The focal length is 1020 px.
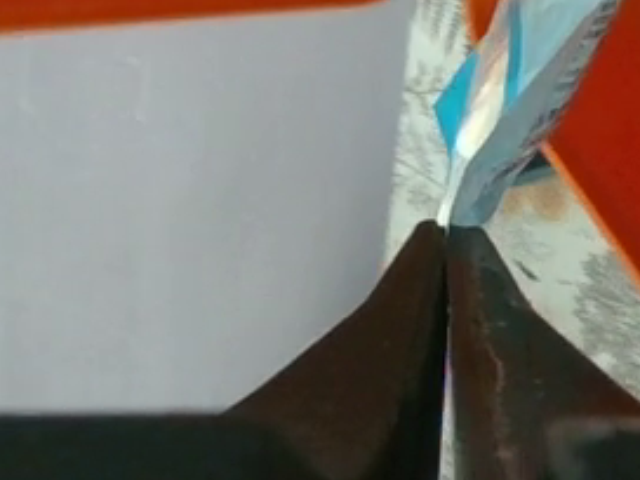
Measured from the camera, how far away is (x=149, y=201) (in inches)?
25.04

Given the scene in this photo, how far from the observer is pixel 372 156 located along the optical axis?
669mm

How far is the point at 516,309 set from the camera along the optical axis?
0.107 metres

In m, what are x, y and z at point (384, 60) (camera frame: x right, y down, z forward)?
(0.042, -0.115, 0.642)

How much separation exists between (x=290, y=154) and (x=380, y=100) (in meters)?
0.067

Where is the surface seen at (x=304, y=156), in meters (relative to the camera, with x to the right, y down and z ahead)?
(-0.008, -0.055, 0.663)

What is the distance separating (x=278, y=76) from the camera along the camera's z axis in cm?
63.1

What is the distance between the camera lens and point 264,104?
63.6 centimetres

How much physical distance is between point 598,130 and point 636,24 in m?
0.060

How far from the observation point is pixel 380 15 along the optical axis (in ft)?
2.084

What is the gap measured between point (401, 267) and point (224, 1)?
0.575 ft

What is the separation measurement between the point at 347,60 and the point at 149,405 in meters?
0.261

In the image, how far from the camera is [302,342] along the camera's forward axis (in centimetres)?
72.7

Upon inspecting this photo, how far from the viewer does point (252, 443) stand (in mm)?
40

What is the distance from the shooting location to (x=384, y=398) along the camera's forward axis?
0.279 ft

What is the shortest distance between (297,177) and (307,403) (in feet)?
1.927

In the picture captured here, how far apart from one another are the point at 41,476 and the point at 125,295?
63.3 cm

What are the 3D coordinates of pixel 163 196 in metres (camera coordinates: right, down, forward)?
(-0.093, -0.028, 0.638)
